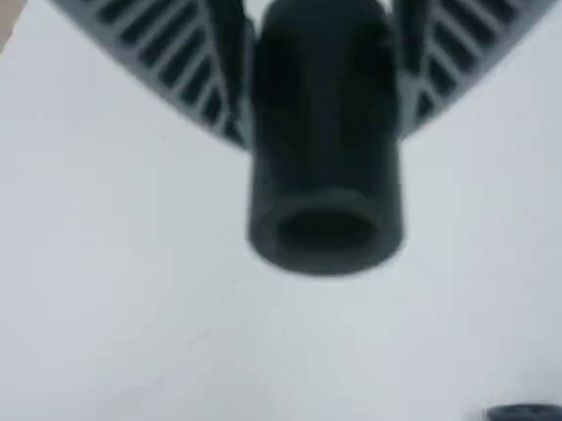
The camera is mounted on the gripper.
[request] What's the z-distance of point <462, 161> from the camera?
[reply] About 28.5 cm
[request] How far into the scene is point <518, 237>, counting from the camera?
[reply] About 29.6 cm
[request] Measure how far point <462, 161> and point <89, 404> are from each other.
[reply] About 25.1 cm
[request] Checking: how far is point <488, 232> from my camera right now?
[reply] About 28.9 cm
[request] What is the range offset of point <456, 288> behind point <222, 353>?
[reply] About 5.1 cm
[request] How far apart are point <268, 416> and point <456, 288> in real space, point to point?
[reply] About 13.7 cm
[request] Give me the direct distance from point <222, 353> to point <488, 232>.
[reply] About 18.5 cm
